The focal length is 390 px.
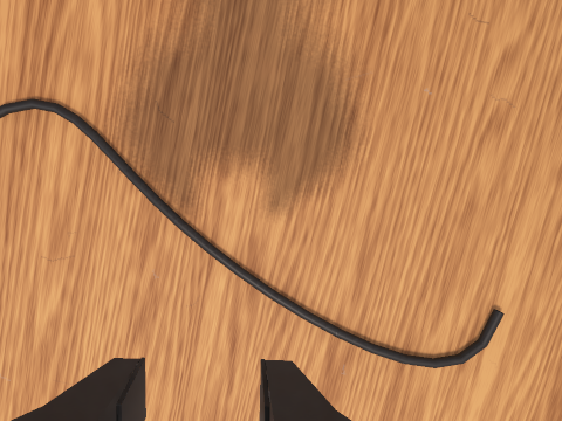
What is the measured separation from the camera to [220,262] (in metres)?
0.184

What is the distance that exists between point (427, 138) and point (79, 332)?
0.637 feet

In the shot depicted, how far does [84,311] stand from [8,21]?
14.3cm

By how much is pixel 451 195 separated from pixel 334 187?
5.4 centimetres

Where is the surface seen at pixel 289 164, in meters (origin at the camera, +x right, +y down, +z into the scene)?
(0.004, -0.022, 0.184)

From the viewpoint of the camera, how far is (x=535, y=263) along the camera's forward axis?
0.196m

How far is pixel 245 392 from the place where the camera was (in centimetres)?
19.7

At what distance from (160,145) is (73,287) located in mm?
84

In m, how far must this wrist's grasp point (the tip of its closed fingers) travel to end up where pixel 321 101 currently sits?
0.132

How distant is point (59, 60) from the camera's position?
17.3cm

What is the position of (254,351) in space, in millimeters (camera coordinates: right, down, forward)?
(-13, 71, 195)

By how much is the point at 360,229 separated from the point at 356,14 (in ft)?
0.320

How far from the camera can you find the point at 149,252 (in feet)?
0.609

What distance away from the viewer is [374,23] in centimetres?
17.8

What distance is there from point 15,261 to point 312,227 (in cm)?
14.8

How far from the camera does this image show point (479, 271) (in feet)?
0.640

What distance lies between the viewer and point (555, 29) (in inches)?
7.20

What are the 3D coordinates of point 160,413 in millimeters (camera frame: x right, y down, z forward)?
(-62, 105, 196)

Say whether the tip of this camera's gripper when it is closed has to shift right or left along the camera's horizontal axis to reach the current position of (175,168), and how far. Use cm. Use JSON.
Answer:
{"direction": "left", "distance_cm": 3.0}

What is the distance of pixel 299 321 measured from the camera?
0.194 metres
